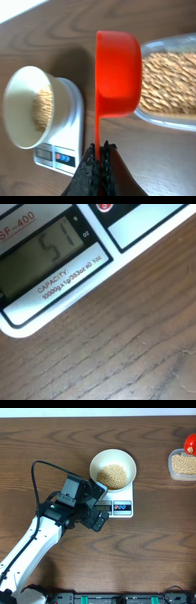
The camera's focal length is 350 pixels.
Input: Is the scale at (x=53, y=233) less than 38 cm away from where the picture was taken? Yes or no?
Output: Yes
Input: Is the spot at pixel (x=79, y=264) less than 9 cm away from where the picture was taken? Yes or no?
Output: No
Input: Is the spot at pixel (x=32, y=390) less than 9 cm away from where the picture was taken? Yes or no?
Output: No
Input: Is the spot at pixel (x=81, y=273) less than 8 cm away from where the picture was taken? Yes or no?
Output: No
Input: Is the spot at pixel (x=184, y=223) less than 10 cm away from where the picture was taken? Yes or no?
Output: No
Input: Is the spot at pixel (x=85, y=366) less than 40 cm away from where the picture was taken? Yes or no?
Output: Yes
Input: Could you estimate how far the spot at pixel (x=74, y=269) is from the camera in cm? Number only.
Output: 19.6
Input: Need depth of the spot at pixel (x=116, y=296) from the camera. Measure in cm. Number only.
Output: 21.6
